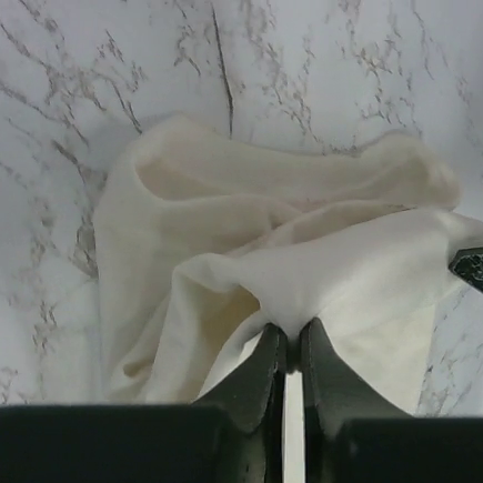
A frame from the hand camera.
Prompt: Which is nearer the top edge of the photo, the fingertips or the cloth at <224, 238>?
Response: The cloth at <224, 238> is nearer the top of the photo than the fingertips.

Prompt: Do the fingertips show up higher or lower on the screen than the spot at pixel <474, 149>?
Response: In the photo, the fingertips appear lower than the spot at pixel <474, 149>.

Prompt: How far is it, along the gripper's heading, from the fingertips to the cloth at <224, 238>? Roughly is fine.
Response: Still 60 millimetres.

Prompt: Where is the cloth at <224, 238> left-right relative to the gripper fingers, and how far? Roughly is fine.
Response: It's 33 millimetres left.

